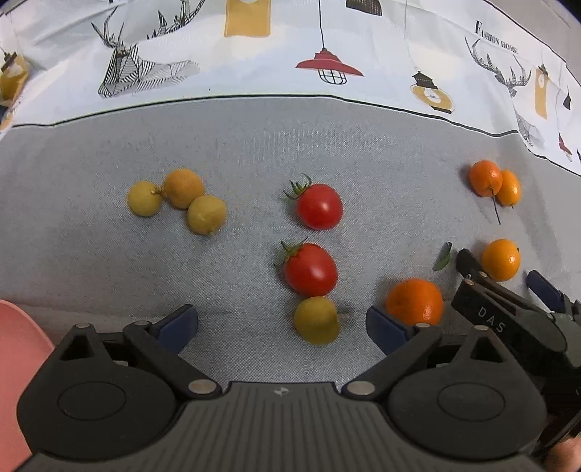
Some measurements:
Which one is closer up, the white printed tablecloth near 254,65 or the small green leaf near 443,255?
the small green leaf
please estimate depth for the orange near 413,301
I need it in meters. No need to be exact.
~0.15m
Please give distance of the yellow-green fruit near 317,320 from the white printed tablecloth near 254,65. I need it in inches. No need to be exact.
~11in
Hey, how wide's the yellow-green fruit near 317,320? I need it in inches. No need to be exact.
~1in
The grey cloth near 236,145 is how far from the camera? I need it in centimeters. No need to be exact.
~21cm
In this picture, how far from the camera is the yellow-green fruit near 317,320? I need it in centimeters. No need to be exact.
~15cm
